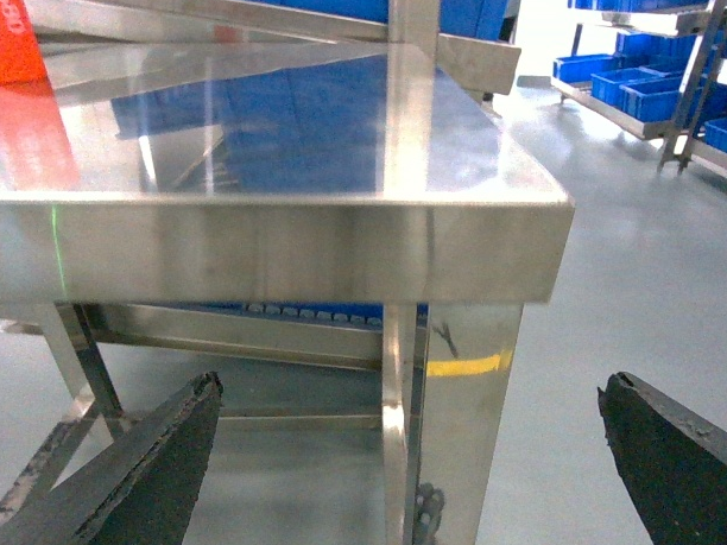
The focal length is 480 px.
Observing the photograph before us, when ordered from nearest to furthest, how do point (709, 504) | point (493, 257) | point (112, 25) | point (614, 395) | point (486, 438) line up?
point (709, 504) < point (614, 395) < point (493, 257) < point (486, 438) < point (112, 25)

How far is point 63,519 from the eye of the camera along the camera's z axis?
0.208 feet

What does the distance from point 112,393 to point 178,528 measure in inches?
40.33

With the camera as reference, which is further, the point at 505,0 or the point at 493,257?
the point at 505,0

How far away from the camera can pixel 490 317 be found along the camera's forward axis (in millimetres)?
214

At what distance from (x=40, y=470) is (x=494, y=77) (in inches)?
36.92

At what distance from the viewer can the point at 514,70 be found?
699 mm

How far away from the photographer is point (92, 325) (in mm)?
937

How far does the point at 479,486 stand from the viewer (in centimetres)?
26.1

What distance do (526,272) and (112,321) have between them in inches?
36.78

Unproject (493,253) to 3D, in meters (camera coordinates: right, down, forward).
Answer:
(0.051, -0.007, 0.185)

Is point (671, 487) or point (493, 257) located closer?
point (671, 487)

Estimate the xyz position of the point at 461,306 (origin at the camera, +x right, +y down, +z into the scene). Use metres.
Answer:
(0.044, 0.015, 0.212)

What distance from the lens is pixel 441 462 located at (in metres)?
0.250

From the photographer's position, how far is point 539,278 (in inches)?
7.48

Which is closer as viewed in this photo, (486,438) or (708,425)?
(708,425)

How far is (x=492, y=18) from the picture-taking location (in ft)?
2.332

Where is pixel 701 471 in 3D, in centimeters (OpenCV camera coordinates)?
(5.2, 3.1, 7.2)

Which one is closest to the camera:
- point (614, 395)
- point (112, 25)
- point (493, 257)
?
point (614, 395)

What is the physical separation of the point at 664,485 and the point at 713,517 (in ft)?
0.033

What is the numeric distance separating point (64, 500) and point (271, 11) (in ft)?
2.340

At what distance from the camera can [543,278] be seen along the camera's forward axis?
190 millimetres

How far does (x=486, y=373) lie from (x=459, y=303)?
5.0 centimetres
